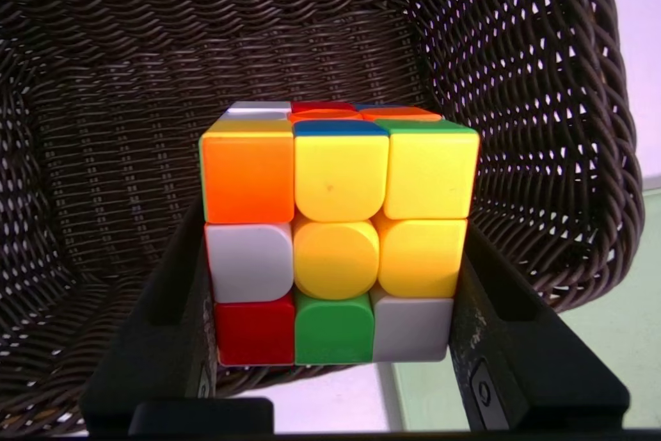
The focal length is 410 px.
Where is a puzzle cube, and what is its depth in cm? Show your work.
Location: (340, 147)
Edges: (295, 170), (386, 170)
Size in pixels = 386 − 295 = 91 px
Real size ≈ 2.0 cm
Depth = focal length × real size / size in pixels = 410 × 2.0 / 91 = 9.0 cm
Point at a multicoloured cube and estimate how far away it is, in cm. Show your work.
Location: (338, 179)
Edges: (205, 233), (464, 233)
Size in pixels = 464 − 205 = 259 px
Real size ≈ 6.2 cm
Depth = focal length × real size / size in pixels = 410 × 6.2 / 259 = 9.8 cm
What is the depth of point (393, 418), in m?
0.250
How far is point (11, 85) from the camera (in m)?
0.238
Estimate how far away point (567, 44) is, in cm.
16.1
